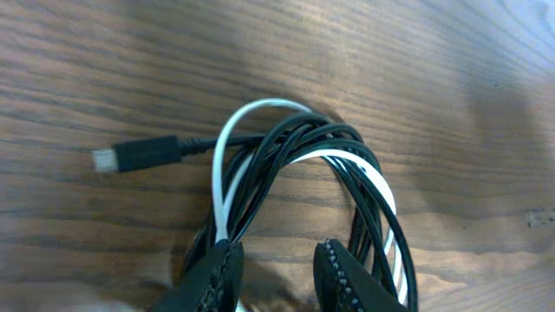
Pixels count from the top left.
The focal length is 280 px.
Calculate the distance from the black plug located at (139, 156) to the point at (368, 193). Tell me briefly.
Just about 4.5 in.
Can you tell how far the black plug located at (139, 156) is from the camera? Tell me briefly.
Looks like 4.4 in.
how far is the point at (174, 127) from the point at (184, 149) in real life
Tell me briefly.
About 0.4 in.
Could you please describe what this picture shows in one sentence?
A bundle of black and white cables, with a black connector sticking out to the left, lies on a brown wood-grain surface, with dark gripper fingers at the bottom edge.
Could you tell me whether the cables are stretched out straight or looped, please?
Looped and bundled
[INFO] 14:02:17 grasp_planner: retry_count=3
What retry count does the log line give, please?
The log line gives a retry count of 3.
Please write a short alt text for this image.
Black and white cables bundled on a wooden-looking surface near a gripper.
